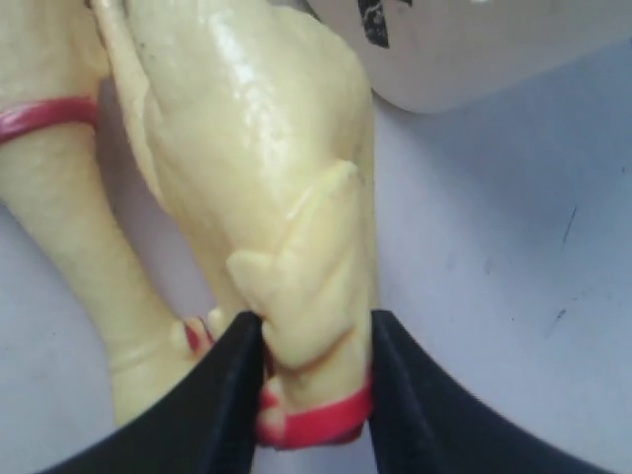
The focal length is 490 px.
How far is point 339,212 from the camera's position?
0.113 meters

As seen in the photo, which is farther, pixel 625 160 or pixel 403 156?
pixel 625 160

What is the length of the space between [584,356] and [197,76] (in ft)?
0.978

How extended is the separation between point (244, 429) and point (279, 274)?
3.2cm

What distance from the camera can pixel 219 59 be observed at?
0.386ft

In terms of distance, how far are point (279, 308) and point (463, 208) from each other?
20.9cm

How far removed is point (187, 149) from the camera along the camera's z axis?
118 mm

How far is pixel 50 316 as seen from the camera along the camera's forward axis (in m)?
0.209

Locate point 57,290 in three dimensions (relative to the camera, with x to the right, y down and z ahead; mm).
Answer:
(-110, 32, 211)

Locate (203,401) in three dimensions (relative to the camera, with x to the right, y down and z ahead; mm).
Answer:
(-18, 30, 78)

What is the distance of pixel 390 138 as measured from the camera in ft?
0.914

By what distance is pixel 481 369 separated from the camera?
0.279 m

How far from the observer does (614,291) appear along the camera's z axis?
0.322 m

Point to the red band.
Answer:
[328,420]

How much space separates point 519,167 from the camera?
12.17 inches

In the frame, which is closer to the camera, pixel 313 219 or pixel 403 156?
pixel 313 219

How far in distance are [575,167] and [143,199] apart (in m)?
0.272
